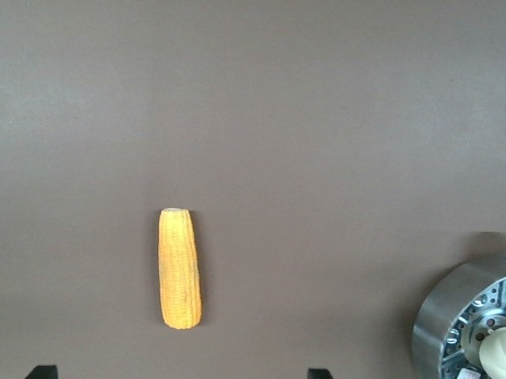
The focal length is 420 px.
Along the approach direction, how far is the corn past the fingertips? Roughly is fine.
35 centimeters
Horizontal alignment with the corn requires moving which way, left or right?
left
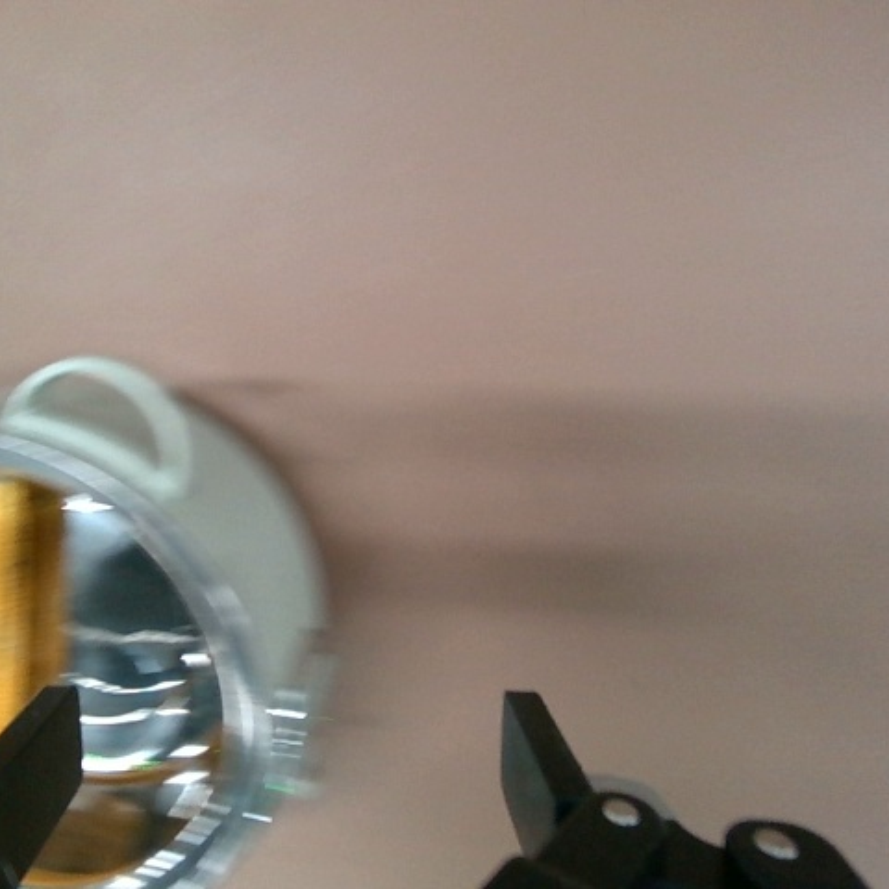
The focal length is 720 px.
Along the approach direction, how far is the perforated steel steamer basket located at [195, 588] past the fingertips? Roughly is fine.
11 centimeters
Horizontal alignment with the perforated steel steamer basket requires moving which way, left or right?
left
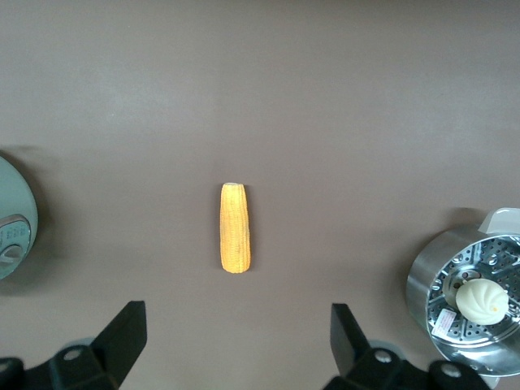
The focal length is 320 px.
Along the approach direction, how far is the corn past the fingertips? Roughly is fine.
35 centimeters
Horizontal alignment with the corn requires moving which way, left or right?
left
